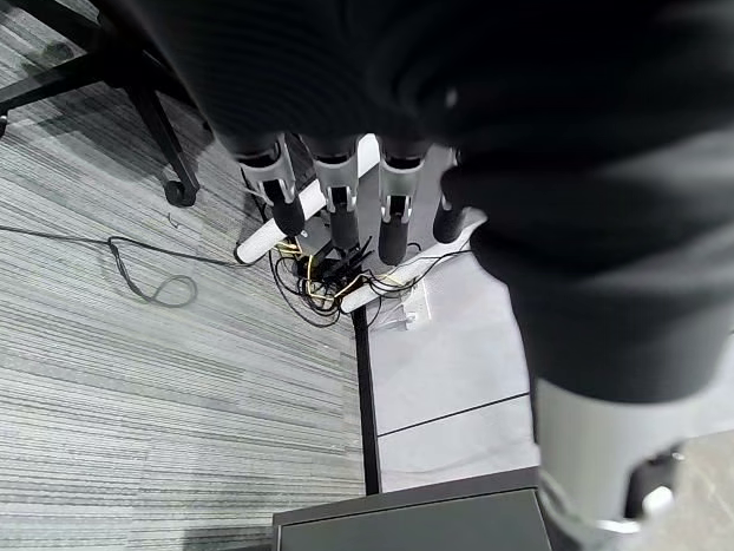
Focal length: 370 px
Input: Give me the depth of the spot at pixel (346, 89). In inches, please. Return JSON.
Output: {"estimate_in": 2.7}
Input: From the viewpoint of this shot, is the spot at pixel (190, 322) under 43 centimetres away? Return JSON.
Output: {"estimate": false}
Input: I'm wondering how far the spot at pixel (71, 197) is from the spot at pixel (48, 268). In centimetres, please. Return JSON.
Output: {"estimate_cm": 14.7}
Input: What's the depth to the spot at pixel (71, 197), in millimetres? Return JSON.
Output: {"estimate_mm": 640}
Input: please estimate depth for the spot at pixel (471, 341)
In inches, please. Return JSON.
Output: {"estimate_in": 33.5}
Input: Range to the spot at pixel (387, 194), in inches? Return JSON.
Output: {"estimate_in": 5.8}
